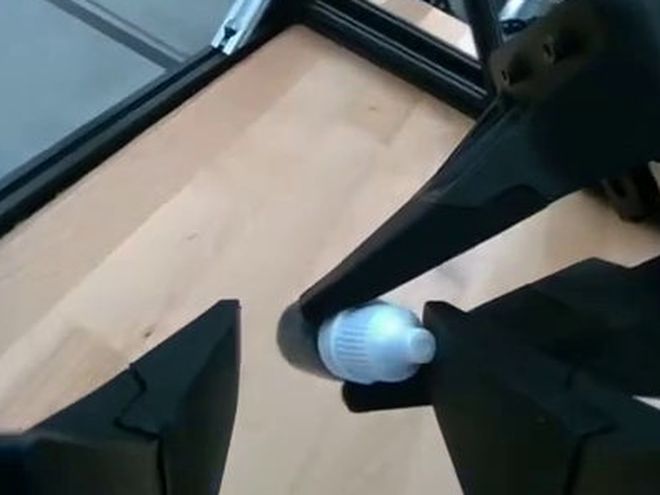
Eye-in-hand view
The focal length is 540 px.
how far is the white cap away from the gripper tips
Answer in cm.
roughly 0.8 cm
